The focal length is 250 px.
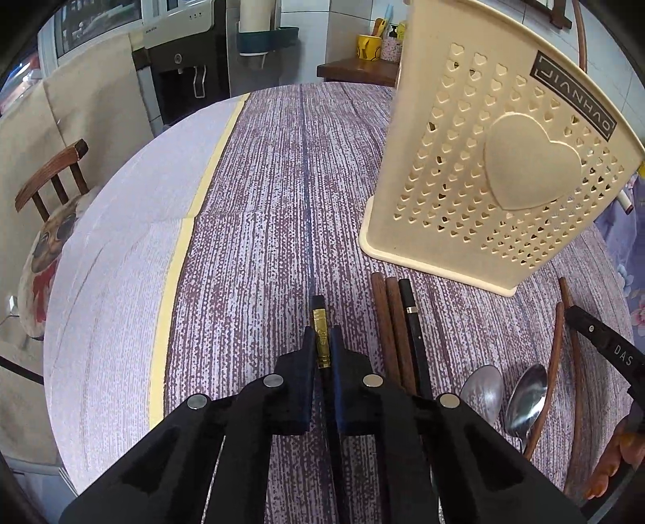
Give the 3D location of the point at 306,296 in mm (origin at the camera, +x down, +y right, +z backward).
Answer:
(15, -9, -142)

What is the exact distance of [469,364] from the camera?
0.404 ft

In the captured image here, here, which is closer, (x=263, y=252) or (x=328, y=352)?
(x=328, y=352)

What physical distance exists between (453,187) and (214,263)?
0.475 ft

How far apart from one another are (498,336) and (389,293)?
87mm

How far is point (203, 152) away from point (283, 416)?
0.835ft

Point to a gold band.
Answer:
[321, 343]

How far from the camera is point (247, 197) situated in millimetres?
184

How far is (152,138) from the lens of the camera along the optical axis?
60.9 centimetres

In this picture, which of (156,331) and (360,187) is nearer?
(156,331)

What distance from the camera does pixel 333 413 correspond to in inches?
4.18

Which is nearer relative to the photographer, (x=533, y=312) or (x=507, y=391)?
(x=507, y=391)

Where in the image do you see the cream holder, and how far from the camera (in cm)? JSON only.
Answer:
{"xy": [496, 169], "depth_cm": 8.2}

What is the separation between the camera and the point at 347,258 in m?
0.158

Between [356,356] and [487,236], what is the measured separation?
0.320 feet

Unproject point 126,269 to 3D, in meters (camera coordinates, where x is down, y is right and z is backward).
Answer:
(0.000, -0.146, -0.140)

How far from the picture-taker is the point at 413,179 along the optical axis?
0.346ft

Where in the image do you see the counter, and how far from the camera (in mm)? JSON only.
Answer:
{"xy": [258, 210], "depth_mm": 174}

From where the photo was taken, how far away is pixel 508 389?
4.45 inches

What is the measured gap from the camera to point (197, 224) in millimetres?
165
